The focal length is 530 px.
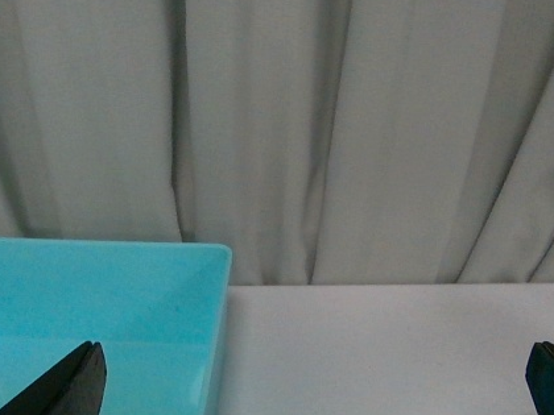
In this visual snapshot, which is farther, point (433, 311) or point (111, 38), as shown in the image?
point (433, 311)

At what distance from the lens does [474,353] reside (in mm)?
463

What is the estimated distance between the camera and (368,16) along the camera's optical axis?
0.392m

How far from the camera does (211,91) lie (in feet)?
1.367

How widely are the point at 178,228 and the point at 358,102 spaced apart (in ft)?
0.648

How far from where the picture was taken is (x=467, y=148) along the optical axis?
1.514ft

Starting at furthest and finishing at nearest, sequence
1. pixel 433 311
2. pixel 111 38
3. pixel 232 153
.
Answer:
pixel 433 311
pixel 232 153
pixel 111 38

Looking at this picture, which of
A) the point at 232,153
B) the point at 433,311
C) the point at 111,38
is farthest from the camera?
the point at 433,311

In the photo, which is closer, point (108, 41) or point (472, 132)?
point (108, 41)

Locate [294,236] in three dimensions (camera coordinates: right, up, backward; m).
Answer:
(0.017, -0.028, -0.507)

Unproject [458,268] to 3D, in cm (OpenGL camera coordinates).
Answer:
(18.9, -6.4, -55.2)

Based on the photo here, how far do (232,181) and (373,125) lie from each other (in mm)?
128

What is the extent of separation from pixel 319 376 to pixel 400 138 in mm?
210

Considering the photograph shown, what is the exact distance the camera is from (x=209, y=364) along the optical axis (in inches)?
11.81

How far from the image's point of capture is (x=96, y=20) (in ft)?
1.257

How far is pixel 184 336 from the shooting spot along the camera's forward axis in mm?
454

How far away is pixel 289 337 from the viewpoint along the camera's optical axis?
0.472 meters

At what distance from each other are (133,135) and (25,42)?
10.3cm

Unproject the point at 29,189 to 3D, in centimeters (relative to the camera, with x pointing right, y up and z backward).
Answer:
(-22.9, 1.7, -48.1)

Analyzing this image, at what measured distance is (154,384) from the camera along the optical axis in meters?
0.417

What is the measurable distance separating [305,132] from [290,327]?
0.585ft

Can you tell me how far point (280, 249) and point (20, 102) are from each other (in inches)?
10.48
